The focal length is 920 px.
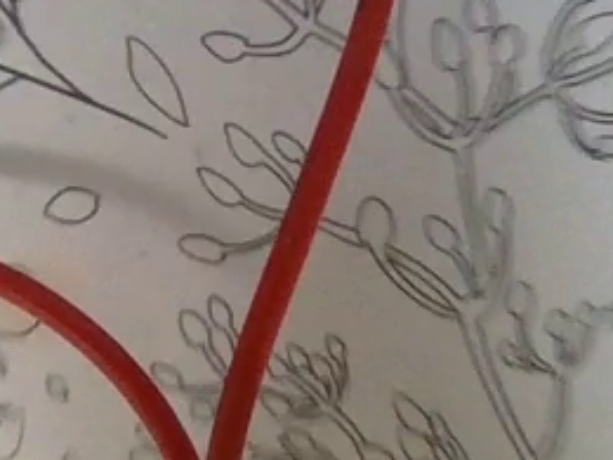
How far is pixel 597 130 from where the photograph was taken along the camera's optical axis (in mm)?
106

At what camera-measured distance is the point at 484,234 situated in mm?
107

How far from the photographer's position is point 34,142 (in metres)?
0.10

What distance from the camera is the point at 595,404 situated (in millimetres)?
110

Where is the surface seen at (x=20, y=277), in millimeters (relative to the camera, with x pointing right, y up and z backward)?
(-34, -6, -105)

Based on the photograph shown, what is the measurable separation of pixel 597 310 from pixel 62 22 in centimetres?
6.9

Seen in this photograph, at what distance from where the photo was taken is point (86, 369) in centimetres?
10.7

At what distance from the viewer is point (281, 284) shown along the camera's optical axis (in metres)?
0.11

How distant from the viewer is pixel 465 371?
0.356ft

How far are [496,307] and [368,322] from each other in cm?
1.4

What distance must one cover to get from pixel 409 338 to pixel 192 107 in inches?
1.43

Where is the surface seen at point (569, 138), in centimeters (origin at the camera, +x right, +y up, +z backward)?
(2.9, 1.0, -10.6)

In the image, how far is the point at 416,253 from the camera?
0.350ft

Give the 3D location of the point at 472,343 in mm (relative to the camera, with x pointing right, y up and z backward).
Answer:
(19, -13, -108)

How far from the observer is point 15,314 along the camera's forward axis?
0.346 feet

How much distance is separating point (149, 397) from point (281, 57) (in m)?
0.04
